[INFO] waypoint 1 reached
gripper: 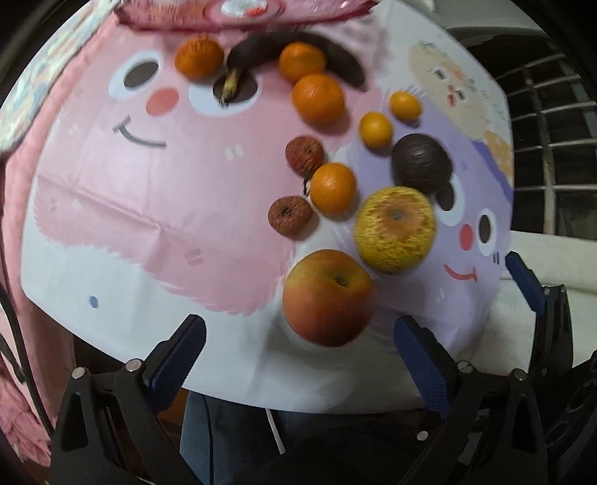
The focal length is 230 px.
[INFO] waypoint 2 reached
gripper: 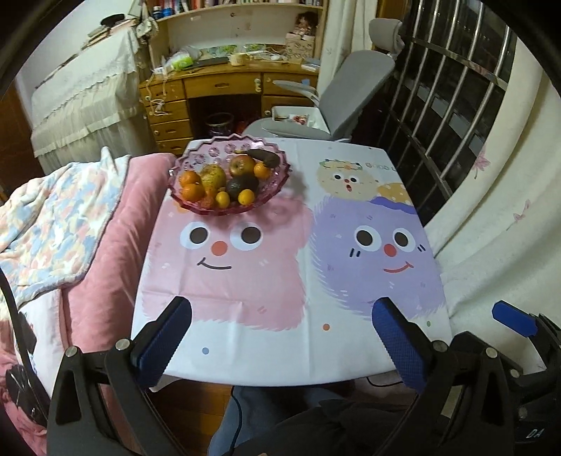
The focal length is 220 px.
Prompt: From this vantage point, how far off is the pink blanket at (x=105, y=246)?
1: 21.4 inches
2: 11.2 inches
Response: 1

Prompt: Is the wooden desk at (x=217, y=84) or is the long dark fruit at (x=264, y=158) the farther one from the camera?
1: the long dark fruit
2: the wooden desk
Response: 2

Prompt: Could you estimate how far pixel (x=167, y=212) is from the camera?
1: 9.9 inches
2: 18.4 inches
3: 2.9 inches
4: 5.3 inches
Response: 2

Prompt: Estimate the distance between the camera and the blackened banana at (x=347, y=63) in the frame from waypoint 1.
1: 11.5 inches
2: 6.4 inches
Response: 2

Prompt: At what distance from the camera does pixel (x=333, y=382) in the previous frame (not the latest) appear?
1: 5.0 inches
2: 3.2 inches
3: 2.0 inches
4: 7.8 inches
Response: 4

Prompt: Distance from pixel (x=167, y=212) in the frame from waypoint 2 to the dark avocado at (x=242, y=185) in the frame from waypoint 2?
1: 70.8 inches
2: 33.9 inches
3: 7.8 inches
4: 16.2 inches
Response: 3

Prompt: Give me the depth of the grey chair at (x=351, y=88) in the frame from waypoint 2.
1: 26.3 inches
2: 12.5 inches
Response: 1

